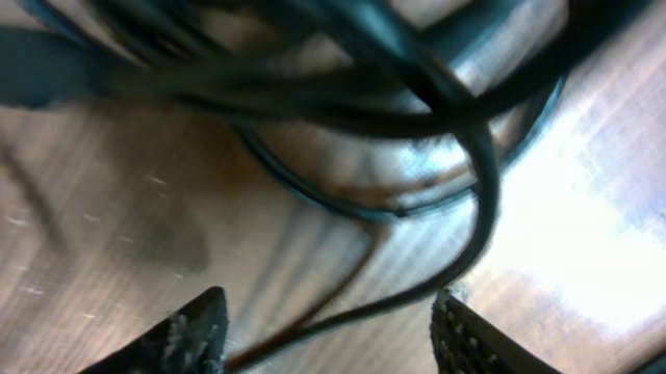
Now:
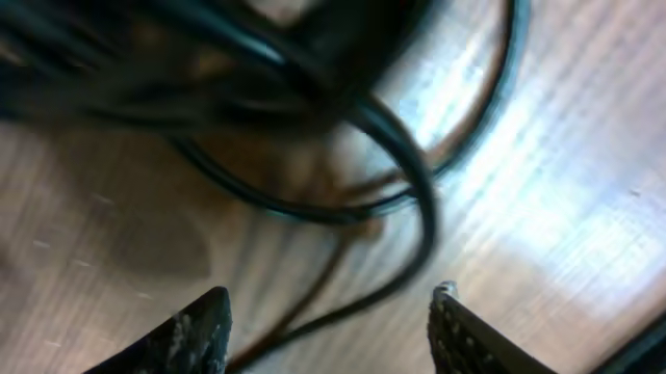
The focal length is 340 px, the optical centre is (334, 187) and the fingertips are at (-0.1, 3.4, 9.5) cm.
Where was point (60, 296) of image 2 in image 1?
[101, 270]
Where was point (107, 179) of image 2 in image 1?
[163, 161]
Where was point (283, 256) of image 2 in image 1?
[318, 248]
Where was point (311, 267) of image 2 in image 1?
[342, 262]
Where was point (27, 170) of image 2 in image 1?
[89, 147]
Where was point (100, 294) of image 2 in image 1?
[138, 272]
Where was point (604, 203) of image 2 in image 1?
[630, 225]
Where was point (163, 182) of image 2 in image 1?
[216, 167]
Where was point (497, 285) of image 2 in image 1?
[519, 295]
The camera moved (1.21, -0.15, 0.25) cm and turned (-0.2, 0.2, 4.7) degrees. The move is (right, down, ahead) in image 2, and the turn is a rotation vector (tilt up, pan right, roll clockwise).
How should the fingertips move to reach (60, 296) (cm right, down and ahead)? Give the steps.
Same point in image 1: (101, 270)
Lens distortion: small
Corrected for the turn = (101, 270) rotated by (0.2, -0.2, -4.7) degrees = (107, 288)
Parallax in x = 107 − 60 = 47 px
Pixels from centre = 107 − 334 = -227 px
Depth = (focal length × move right − pixels from centre × move ahead) ÷ parallax = (340 × 1.21 − (-227) × 0.25) ÷ 47 = (411.4 − (-56.75)) ÷ 47 = 468.15 ÷ 47 = 10.0 cm
Right of the camera = (x − centre x) × depth ÷ focal length = (60 − 334) × 10.0 ÷ 340 = -8.1 cm
Down from the camera = (y − centre y) × depth ÷ focal length = (296 − 187) × 10.0 ÷ 340 = 3.2 cm
From the fingertips = (right, down, depth) − fingertips = (-8.1, 3.2, 10.0) − (-0.1, 3.4, 9.5) = (-8.0, -0.2, 0.5) cm
Would the fingertips close on that exact spot? no
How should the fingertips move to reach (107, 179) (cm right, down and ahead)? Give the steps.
Same point in image 1: (163, 161)
Lens distortion: small
Corrected for the turn = (163, 161) rotated by (0.2, -0.2, -4.7) degrees = (160, 174)
Parallax in x = 160 − 107 = 53 px
Pixels from centre = 160 − 334 = -174 px
Depth = (focal length × move right − pixels from centre × move ahead) ÷ parallax = (340 × 1.21 − (-174) × 0.25) ÷ 53 = (411.4 − (-43.5)) ÷ 53 = 454.9 ÷ 53 = 8.6 cm
Right of the camera = (x − centre x) × depth ÷ focal length = (107 − 334) × 8.6 ÷ 340 = -5.7 cm
Down from the camera = (y − centre y) × depth ÷ focal length = (179 − 187) × 8.6 ÷ 340 = -0.2 cm
From the fingertips = (right, down, depth) − fingertips = (-5.7, -0.2, 8.6) − (-0.1, 3.4, 9.5) = (-5.6, -3.6, -0.9) cm
Would the fingertips close on that exact spot? no
